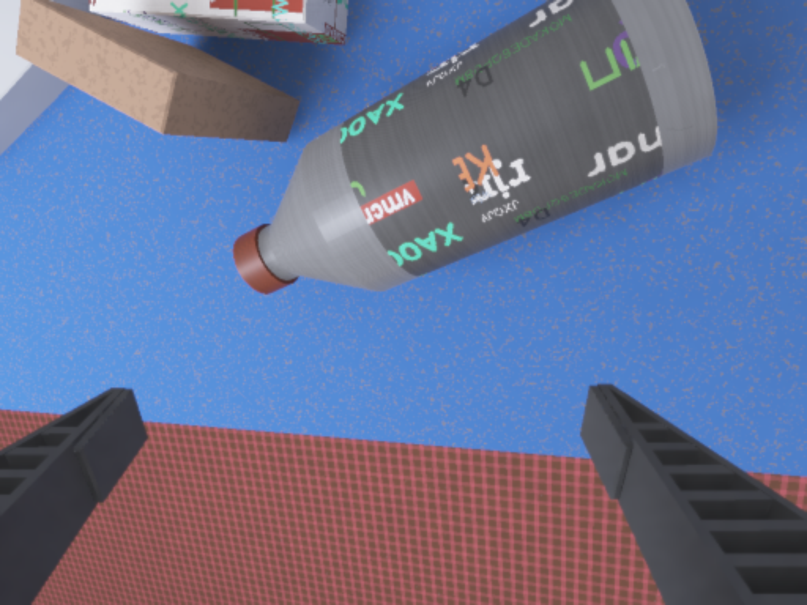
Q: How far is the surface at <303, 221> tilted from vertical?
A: 58°.
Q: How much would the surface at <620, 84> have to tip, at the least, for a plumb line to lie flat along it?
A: 85°.
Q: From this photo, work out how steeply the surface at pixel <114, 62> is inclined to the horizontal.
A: 0°.
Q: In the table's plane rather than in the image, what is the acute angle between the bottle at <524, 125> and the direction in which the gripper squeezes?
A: 25°.
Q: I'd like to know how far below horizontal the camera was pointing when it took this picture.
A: 67°.
